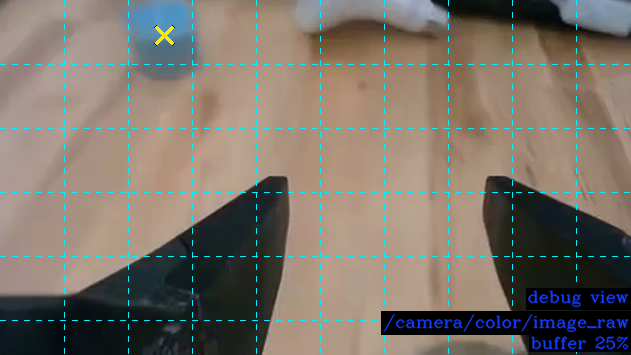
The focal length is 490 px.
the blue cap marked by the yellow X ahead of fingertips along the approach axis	23.4 cm
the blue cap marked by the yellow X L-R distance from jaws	13.7 cm to the left
